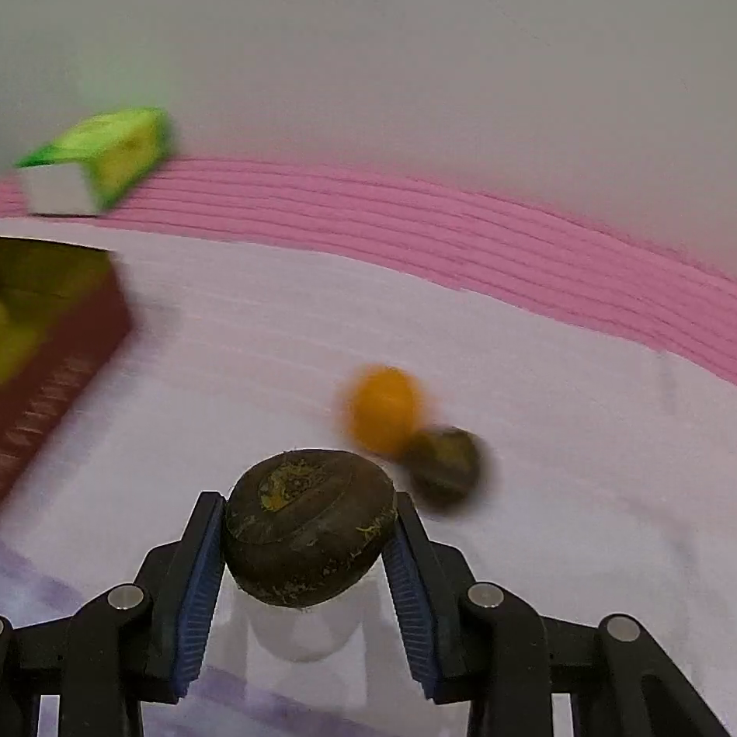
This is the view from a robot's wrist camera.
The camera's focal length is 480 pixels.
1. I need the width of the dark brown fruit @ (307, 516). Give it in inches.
1.5 inches or so.
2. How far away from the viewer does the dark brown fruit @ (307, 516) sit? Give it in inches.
It's about 3.8 inches away.
